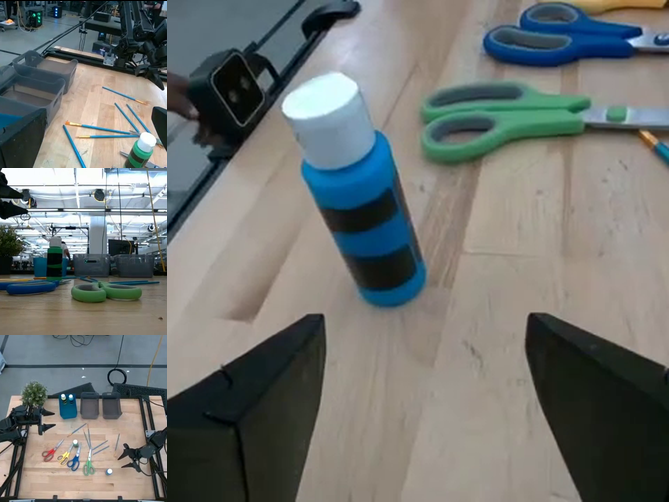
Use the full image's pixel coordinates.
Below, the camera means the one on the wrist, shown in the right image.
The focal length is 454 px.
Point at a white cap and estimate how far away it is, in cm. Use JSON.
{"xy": [333, 125], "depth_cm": 14.6}
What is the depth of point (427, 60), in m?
0.363
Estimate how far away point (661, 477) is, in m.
0.063
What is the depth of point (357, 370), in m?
0.195
